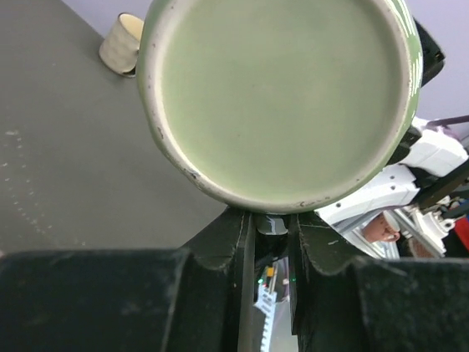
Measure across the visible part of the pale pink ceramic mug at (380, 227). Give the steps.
Physical span ≈ 9.4 cm
Endpoints: (364, 227), (399, 227)
Span in pixels = 399 - 364 = 35 px
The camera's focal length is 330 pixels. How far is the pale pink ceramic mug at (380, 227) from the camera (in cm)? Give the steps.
Distance from the camera = focal length * physical span / span in pixels = 330 * 9.4 / 35 = 88.6 cm
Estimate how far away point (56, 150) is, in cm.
42.3
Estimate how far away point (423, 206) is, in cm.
53.3
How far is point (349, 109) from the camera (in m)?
0.091
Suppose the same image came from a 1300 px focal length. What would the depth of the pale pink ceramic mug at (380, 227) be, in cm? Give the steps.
Distance from the camera = focal length * physical span / span in pixels = 1300 * 9.4 / 35 = 349.1 cm
